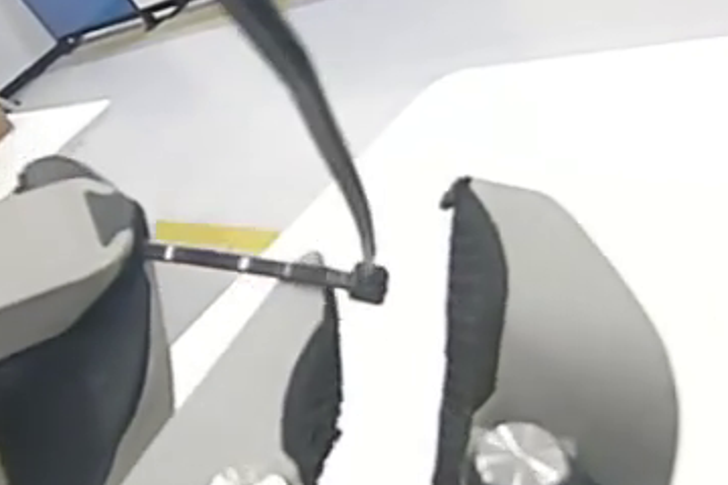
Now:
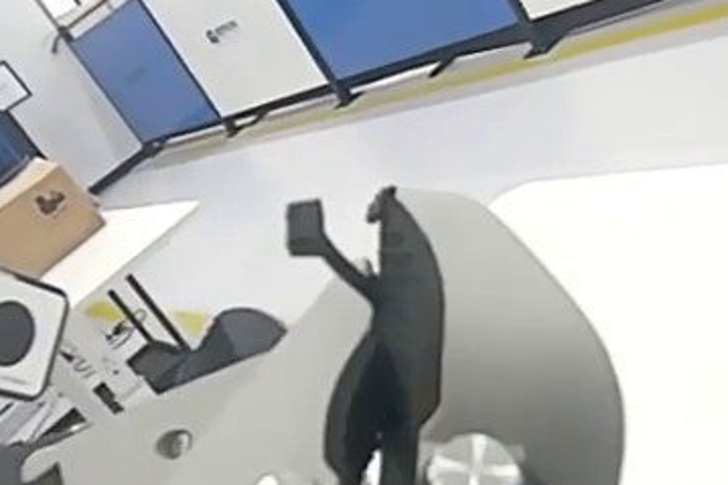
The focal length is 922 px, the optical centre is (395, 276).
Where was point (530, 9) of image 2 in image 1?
out of view
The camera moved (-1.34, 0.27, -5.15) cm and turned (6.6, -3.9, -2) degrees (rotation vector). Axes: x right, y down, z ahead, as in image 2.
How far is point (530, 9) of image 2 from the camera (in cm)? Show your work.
In image 1: out of view, so can't triangulate
Estimated depth: about 309.9 cm
